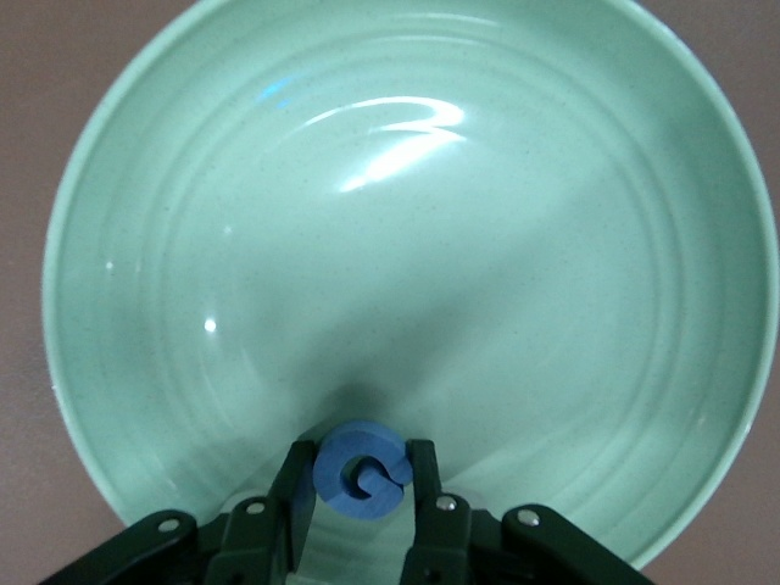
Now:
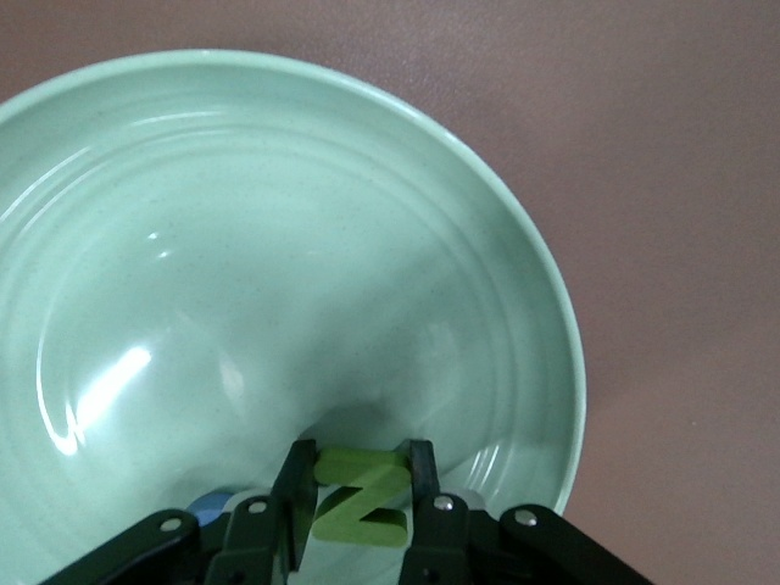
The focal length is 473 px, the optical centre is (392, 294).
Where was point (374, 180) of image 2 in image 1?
[567, 104]
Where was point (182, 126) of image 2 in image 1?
[389, 26]
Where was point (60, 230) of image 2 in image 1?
[245, 127]
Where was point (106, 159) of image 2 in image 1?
[307, 54]
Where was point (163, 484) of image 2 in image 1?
[305, 405]
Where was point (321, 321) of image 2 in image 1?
[488, 247]
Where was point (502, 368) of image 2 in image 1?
[667, 310]
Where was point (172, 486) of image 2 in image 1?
[314, 409]
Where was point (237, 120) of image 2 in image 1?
[445, 25]
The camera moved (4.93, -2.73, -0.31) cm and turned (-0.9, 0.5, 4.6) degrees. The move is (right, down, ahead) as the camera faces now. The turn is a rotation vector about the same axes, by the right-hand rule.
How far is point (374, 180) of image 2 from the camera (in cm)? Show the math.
In image 1: (567, 104)
Lens distortion: small
Without the rotation = (567, 104) rotated by (0.9, -0.5, -4.6) degrees = (547, 83)
Shift in x = 547 - 374 = 173 px
Pixels from centre = 547 - 392 = 155 px
Depth = (focal length * move right - pixels from centre * move ahead) / shift = (473 * 4.93 - 155 * (-0.31)) / 173 = (2331.89 - (-48.05)) / 173 = 2379.94 / 173 = 13.8 cm
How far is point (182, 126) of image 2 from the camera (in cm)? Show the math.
In image 1: (389, 26)
Lens distortion: small
Without the rotation = (389, 26) rotated by (0.9, -0.5, -4.6) degrees = (363, 17)
Shift in x = 363 - 182 = 181 px
Pixels from centre = 363 - 392 = -29 px
Depth = (focal length * move right - pixels from centre * move ahead) / shift = (473 * 4.93 - (-29) * (-0.31)) / 181 = (2331.89 - 8.99) / 181 = 2322.9 / 181 = 12.8 cm
